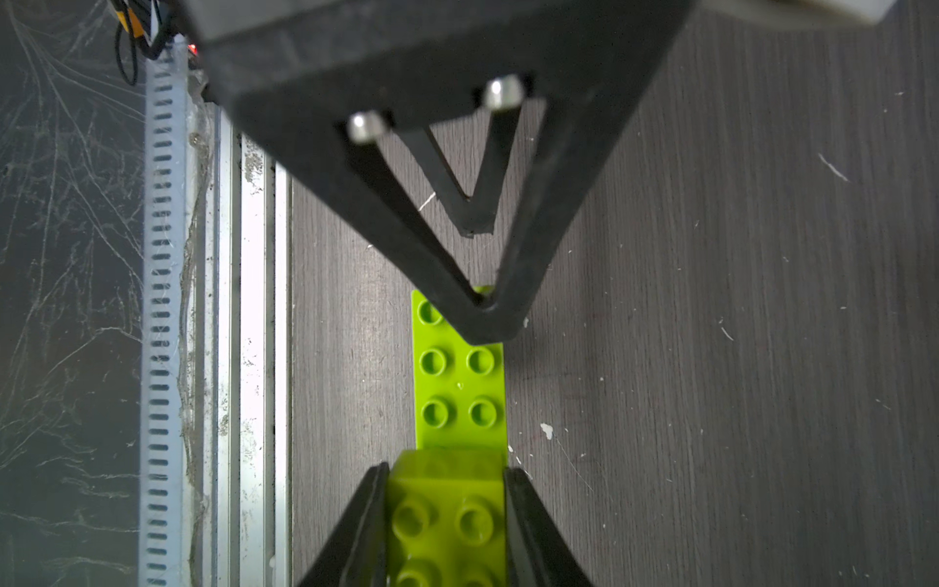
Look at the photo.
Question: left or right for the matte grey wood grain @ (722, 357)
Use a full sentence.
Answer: In this image, the matte grey wood grain @ (722, 357) sits on the gripper's right.

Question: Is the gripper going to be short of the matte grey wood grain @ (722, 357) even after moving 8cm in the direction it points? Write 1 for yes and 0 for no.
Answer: 1

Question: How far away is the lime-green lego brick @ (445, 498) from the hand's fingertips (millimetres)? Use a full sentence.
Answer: Right now, the lime-green lego brick @ (445, 498) is 11mm from the gripper tips.

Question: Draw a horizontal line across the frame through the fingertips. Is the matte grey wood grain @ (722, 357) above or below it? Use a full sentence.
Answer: The matte grey wood grain @ (722, 357) appears above the fingertips in the frame.

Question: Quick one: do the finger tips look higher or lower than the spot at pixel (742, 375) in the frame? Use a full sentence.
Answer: In the frame, the finger tips appear lower than the spot at pixel (742, 375).

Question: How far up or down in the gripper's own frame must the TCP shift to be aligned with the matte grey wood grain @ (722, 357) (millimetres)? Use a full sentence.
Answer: The gripper's vertical error to the matte grey wood grain @ (722, 357), expressed in its own frame, is 41mm down.

